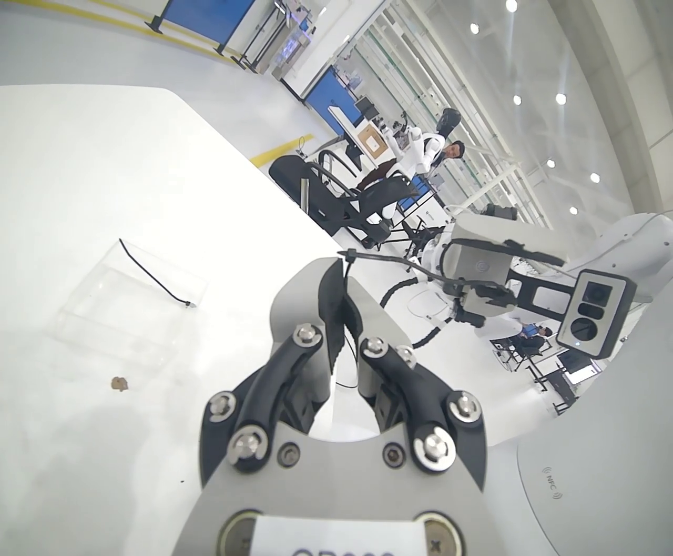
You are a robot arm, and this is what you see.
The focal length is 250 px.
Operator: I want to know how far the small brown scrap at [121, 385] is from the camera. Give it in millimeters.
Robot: 205 millimeters
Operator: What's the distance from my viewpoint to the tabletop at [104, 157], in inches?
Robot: 13 inches
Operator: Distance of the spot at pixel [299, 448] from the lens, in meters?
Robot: 0.06 meters
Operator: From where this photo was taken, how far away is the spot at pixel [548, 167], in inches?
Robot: 190 inches
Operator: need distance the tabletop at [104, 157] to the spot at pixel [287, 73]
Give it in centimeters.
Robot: 554 centimeters
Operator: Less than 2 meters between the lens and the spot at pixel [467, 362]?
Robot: No
